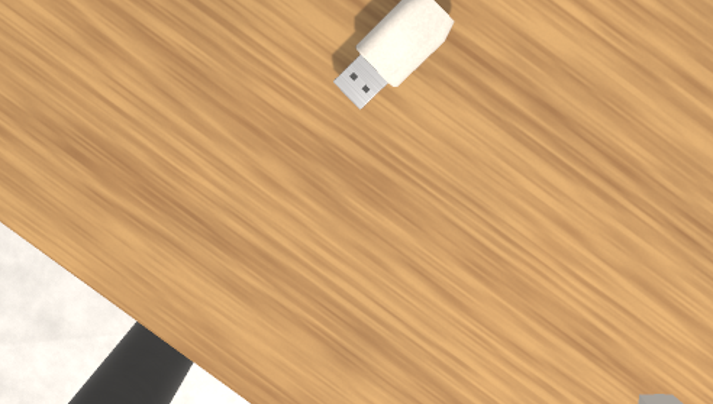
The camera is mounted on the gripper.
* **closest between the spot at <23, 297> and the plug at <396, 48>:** The plug at <396, 48>
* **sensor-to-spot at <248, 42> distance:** 23.0 cm
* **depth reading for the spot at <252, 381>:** 25.9 cm
